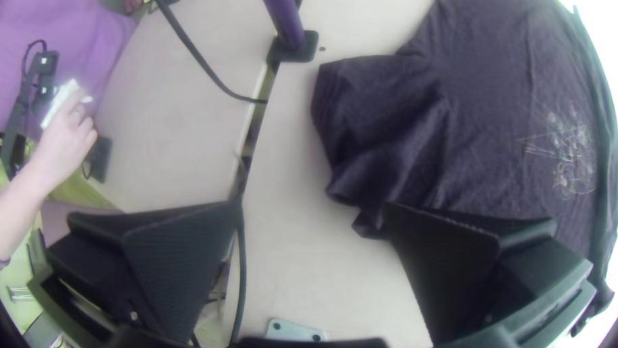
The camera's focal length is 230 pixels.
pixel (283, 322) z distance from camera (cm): 19.4
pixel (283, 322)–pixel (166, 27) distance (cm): 49.1
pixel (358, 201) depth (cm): 17.8
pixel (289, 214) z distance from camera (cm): 21.1
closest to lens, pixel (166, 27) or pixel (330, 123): pixel (330, 123)
